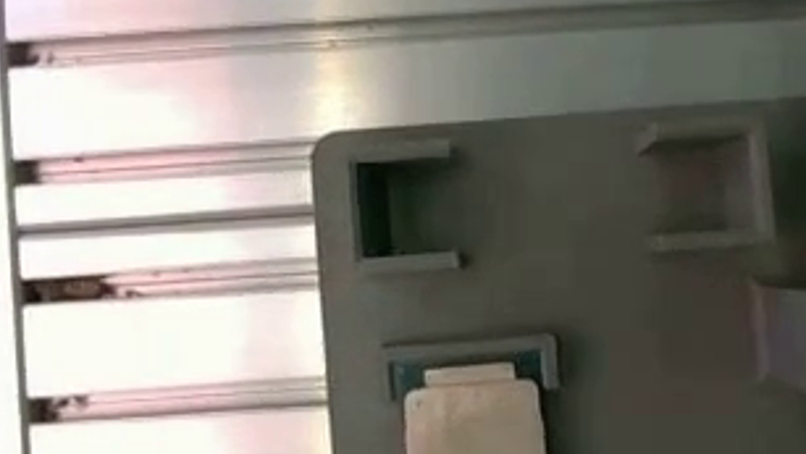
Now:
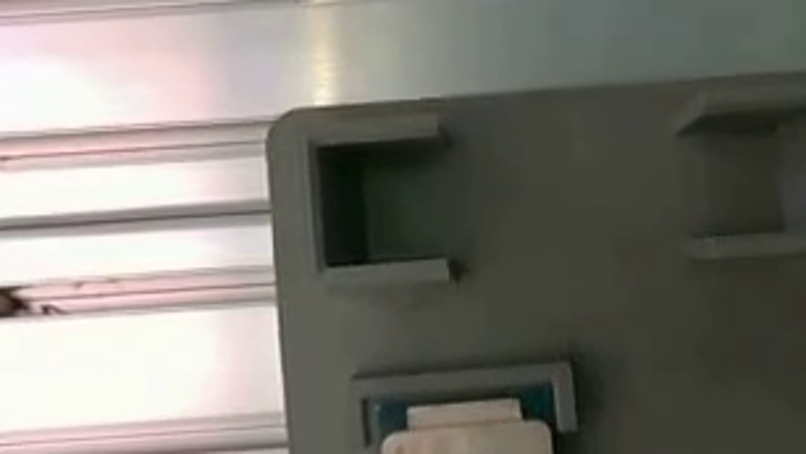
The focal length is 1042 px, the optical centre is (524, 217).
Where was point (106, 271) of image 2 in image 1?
[178, 262]
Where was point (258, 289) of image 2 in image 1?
[303, 277]
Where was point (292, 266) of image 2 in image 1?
[332, 258]
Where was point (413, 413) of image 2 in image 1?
[429, 374]
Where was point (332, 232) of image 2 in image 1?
[365, 230]
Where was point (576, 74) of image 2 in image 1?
[558, 104]
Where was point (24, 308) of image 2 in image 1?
[112, 292]
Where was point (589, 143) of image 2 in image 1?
[568, 159]
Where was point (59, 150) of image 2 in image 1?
[141, 166]
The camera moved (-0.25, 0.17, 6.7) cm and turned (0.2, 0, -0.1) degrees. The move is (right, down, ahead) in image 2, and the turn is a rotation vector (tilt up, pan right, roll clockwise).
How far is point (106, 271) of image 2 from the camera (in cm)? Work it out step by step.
In image 1: (178, 262)
Lens distortion: small
Corrected for the turn = (178, 262) rotated by (-0.2, 0, 0.1) degrees = (178, 265)
Shift in x = 178 − 106 = 72 px
Pixels from centre = 178 − 524 = -346 px
Depth = (focal length × move right − pixels from centre × move ahead) / shift = (1042 × (-0.25) − (-346) × 6.7) / 72 = (-260.5 − (-2318.2)) / 72 = 2057.7 / 72 = 28.6 cm
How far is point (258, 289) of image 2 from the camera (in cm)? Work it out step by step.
In image 1: (303, 277)
Lens distortion: small
Corrected for the turn = (303, 277) rotated by (-0.2, 0, 0.1) degrees = (303, 280)
Shift in x = 303 − 258 = 45 px
Pixels from centre = 303 − 524 = -221 px
Depth = (focal length × move right − pixels from centre × move ahead) / shift = (1042 × (-0.25) − (-221) × 6.7) / 45 = (-260.5 − (-1480.7)) / 45 = 1220.2 / 45 = 27.1 cm
